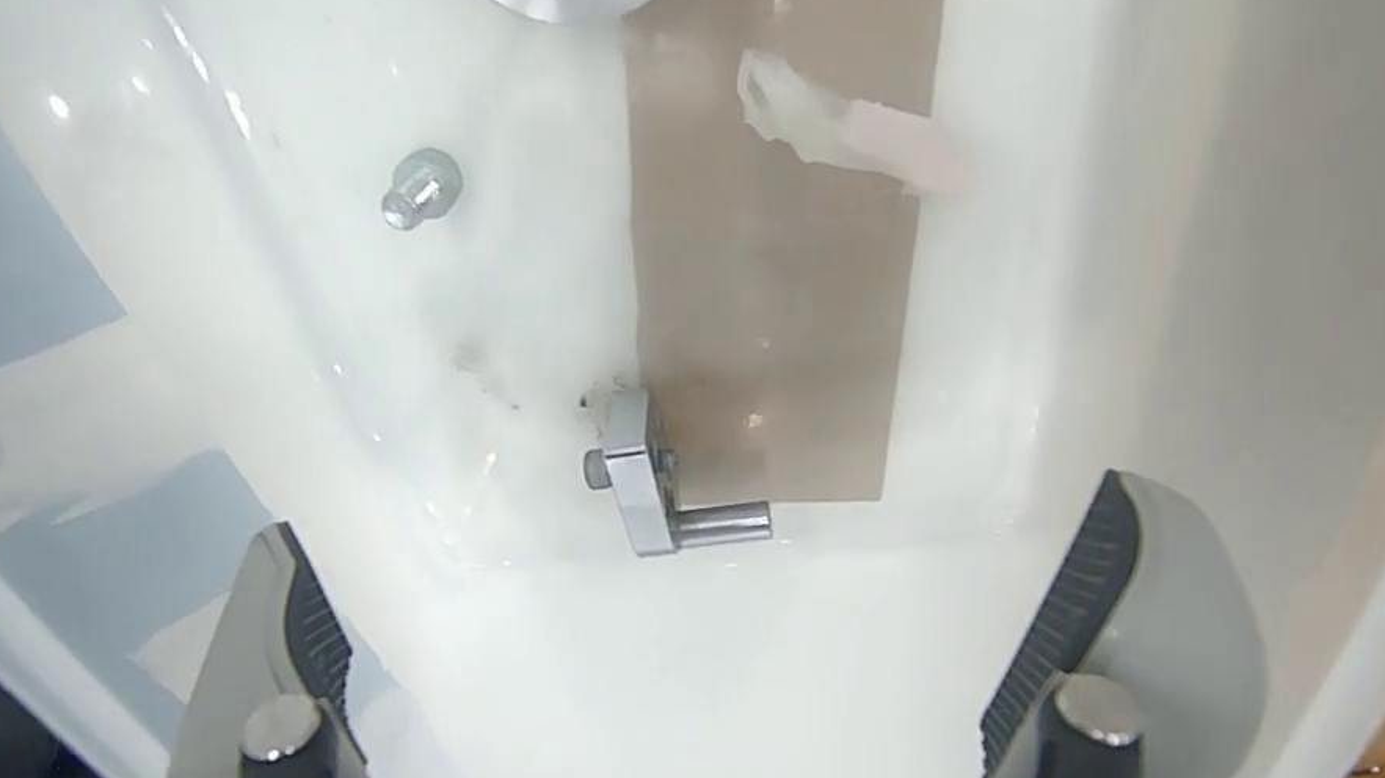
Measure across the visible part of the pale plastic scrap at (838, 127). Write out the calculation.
True size: about 4.7 cm
Edges: (738, 88), (953, 173)
Size in pixels = sqrt((953 - 738)^2 + (173 - 88)^2) = 231 px
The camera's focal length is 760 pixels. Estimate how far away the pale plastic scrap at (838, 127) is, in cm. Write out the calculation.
Distance = focal length * true size / size in pixels = 760 * 4.7 / 231 = 15.5 cm
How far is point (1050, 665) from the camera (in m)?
0.09
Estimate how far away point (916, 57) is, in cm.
14.1
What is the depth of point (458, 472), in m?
0.20
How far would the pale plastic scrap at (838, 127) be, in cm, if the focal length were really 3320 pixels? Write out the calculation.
Distance = focal length * true size / size in pixels = 3320 * 4.7 / 231 = 67.5 cm
